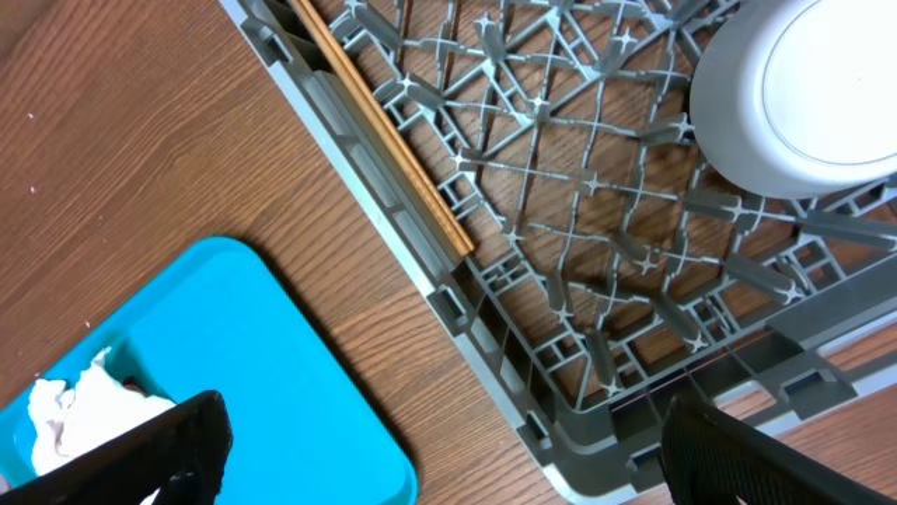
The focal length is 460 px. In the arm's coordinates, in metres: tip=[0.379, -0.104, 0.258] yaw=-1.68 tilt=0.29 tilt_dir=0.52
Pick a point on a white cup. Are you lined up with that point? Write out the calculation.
White cup: pixel (795, 72)
Where the gripper would land: (505, 232)
Error right in the picture ≈ 0.136 m
Error up in the picture ≈ 0.094 m
Picture right, in the arm's axes = (cos(yaw), sin(yaw)) = (cos(-1.68), sin(-1.68)) = (-0.109, -0.994)
Picture up, in the arm's axes = (-sin(yaw), cos(yaw)) = (0.994, -0.109)
Move = error right × picture right + error up × picture up = 0.136 × (-0.109, -0.994) + 0.094 × (0.994, -0.109) = (0.079, -0.145) m
New position = tip + move = (0.379, -0.104) + (0.079, -0.145) = (0.458, -0.249) m
Length of the move = √(0.079² + (-0.145)²) = 0.165 m
Lined up (within 0.02 m)? 0.165 ≥ 0.02, so no
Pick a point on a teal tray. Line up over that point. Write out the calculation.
Teal tray: pixel (210, 331)
Where the gripper would land: (505, 232)
Error right in the picture ≈ -0.268 m
Error up in the picture ≈ -0.104 m
Picture right, in the arm's axes = (cos(yaw), sin(yaw)) = (cos(-1.68), sin(-1.68)) = (-0.109, -0.994)
Picture up, in the arm's axes = (-sin(yaw), cos(yaw)) = (0.994, -0.109)
Move = error right × picture right + error up × picture up = -0.268 × (-0.109, -0.994) + (-0.104) × (0.994, -0.109) = (-0.074, 0.278) m
New position = tip + move = (0.379, -0.104) + (-0.074, 0.278) = (0.305, 0.174) m
Length of the move = √((-0.074)² + 0.278²) = 0.288 m
Lined up already (within 0.02 m)? 0.288 ≥ 0.02, so no
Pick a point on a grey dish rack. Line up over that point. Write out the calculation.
Grey dish rack: pixel (586, 429)
Where the gripper would land: (505, 232)
Error right in the picture ≈ 0.064 m
Error up in the picture ≈ -0.135 m
Picture right, in the arm's axes = (cos(yaw), sin(yaw)) = (cos(-1.68), sin(-1.68)) = (-0.109, -0.994)
Picture up, in the arm's axes = (-sin(yaw), cos(yaw)) = (0.994, -0.109)
Move = error right × picture right + error up × picture up = 0.064 × (-0.109, -0.994) + (-0.135) × (0.994, -0.109) = (-0.141, -0.049) m
New position = tip + move = (0.379, -0.104) + (-0.141, -0.049) = (0.238, -0.153) m
Length of the move = √((-0.141)² + (-0.049)²) = 0.149 m
Lined up already (within 0.02 m)? 0.149 ≥ 0.02, so no
